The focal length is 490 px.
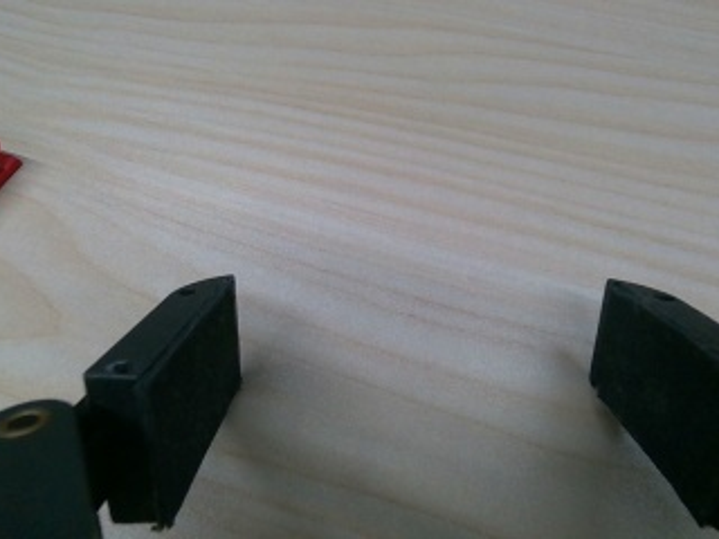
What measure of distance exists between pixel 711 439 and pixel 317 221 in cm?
8.9

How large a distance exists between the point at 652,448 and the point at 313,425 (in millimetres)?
59

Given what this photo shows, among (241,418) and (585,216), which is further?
(585,216)

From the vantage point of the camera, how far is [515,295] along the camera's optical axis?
0.112 metres

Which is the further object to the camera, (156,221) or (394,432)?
(156,221)

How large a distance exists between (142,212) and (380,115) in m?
0.070

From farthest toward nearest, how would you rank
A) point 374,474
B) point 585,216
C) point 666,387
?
point 585,216 → point 374,474 → point 666,387

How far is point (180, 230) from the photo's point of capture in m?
0.122

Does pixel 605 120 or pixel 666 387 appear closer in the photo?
pixel 666 387

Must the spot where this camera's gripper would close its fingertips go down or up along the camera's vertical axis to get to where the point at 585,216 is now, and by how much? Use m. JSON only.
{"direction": "up", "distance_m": 0.022}

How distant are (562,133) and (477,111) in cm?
2.5

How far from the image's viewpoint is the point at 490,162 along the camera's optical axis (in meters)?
0.132

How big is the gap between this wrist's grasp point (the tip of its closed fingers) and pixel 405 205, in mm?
28

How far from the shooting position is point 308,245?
119mm

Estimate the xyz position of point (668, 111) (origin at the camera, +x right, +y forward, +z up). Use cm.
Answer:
(9.1, 14.2, 4.7)

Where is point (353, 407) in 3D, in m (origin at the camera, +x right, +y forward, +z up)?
(-0.001, 0.099, -0.028)

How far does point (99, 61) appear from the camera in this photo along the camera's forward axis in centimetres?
15.5

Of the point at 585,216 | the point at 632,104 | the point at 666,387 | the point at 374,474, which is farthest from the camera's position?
the point at 632,104

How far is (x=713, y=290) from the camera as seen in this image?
0.112 m

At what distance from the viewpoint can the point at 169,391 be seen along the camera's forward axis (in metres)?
0.065

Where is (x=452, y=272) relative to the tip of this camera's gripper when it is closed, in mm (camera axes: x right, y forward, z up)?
(11, 3, 8)

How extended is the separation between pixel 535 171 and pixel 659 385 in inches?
2.87

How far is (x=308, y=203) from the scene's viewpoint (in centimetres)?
12.6

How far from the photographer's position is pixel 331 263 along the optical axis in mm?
117

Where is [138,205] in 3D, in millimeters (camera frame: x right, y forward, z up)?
(-57, 126, 16)

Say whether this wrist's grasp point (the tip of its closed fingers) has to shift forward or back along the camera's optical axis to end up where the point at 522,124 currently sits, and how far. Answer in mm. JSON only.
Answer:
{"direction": "forward", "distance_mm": 27}
